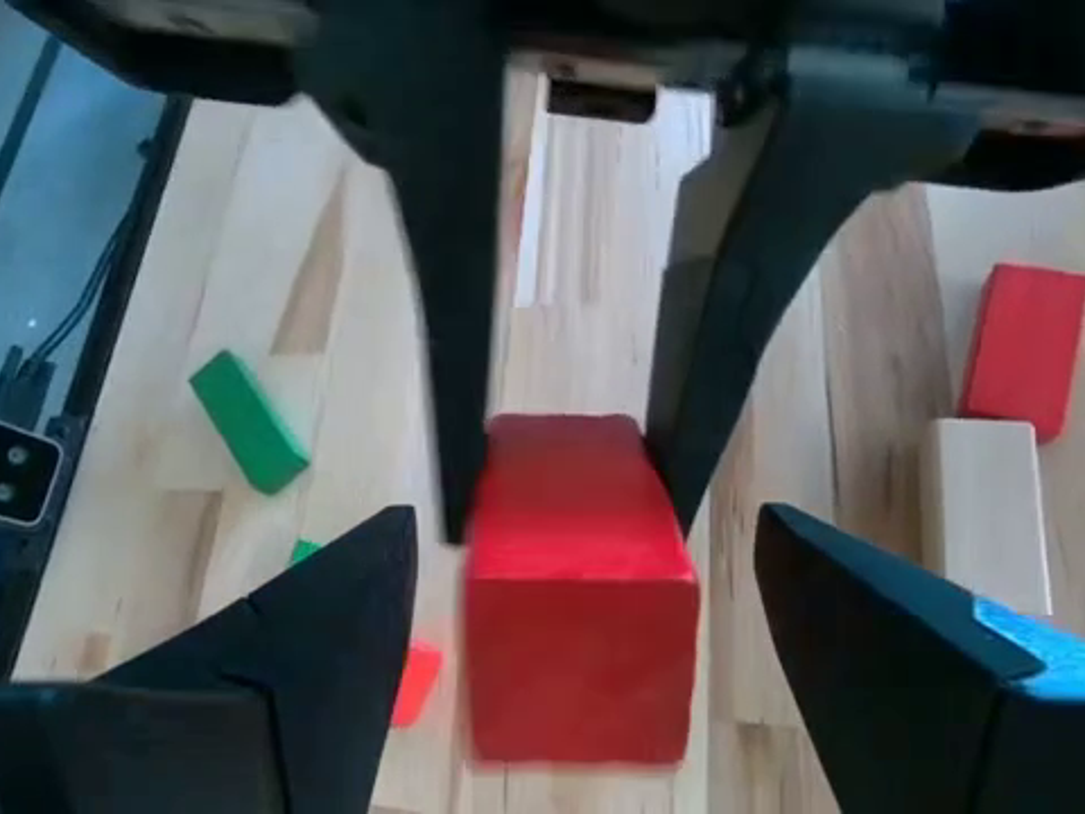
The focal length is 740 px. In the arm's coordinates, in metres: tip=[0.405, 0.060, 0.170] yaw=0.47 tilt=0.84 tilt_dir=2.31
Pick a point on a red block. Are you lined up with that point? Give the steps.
Red block: pixel (584, 598)
Going straight down, the gripper lands at: (596, 534)
Gap right in the image ≈ 0.001 m
Gap up in the image ≈ -0.013 m
Image right, in the arm's axes = (cos(yaw), sin(yaw)) = (cos(0.47), sin(0.47)) = (0.892, 0.453)
Image up, in the arm's axes = (-sin(yaw), cos(yaw)) = (-0.453, 0.892)
Move = gap right * image right + gap up * image up = 0.001 * (0.892, 0.453) + (-0.013) * (-0.453, 0.892) = (0.007, -0.011) m
Goal = tip + move = (0.405, 0.060) + (0.007, -0.011) = (0.412, 0.049) m
Length of the move = sqrt(0.007^2 + (-0.011)^2) = 0.013 m
Lined up (within 0.02 m)? 0.013 < 0.02, so yes
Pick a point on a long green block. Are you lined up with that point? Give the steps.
Long green block: pixel (267, 451)
Going straight down, the gripper lands at: (596, 534)
Gap right in the image ≈ -0.177 m
Gap up in the image ≈ 0.092 m
Image right, in the arm's axes = (cos(yaw), sin(yaw)) = (cos(0.47), sin(0.47)) = (0.892, 0.453)
Image up, in the arm's axes = (-sin(yaw), cos(yaw)) = (-0.453, 0.892)
Move = gap right * image right + gap up * image up = -0.177 * (0.892, 0.453) + 0.092 * (-0.453, 0.892) = (-0.200, 0.002) m
Goal = tip + move = (0.405, 0.060) + (-0.200, 0.002) = (0.205, 0.062) m
Length of the move = sqrt((-0.200)^2 + 0.002^2) = 0.200 m
Lined up (within 0.02 m)? 0.200 >= 0.02, so no
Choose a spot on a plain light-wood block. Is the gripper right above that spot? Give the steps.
Plain light-wood block: pixel (986, 550)
Going straight down, the gripper lands at: (596, 534)
Gap right in the image ≈ 0.093 m
Gap up in the image ≈ 0.027 m (measured parallel to the ground, though from here the point appears below the landing spot)
Image right, in the arm's axes = (cos(yaw), sin(yaw)) = (cos(0.47), sin(0.47)) = (0.892, 0.453)
Image up, in the arm's axes = (-sin(yaw), cos(yaw)) = (-0.453, 0.892)
Move = gap right * image right + gap up * image up = 0.093 * (0.892, 0.453) + 0.027 * (-0.453, 0.892) = (0.071, 0.066) m
Goal = tip + move = (0.405, 0.060) + (0.071, 0.066) = (0.476, 0.126) m
Length of the move = sqrt(0.071^2 + 0.066^2) = 0.097 m
Lined up (within 0.02 m)? 0.097 >= 0.02, so no
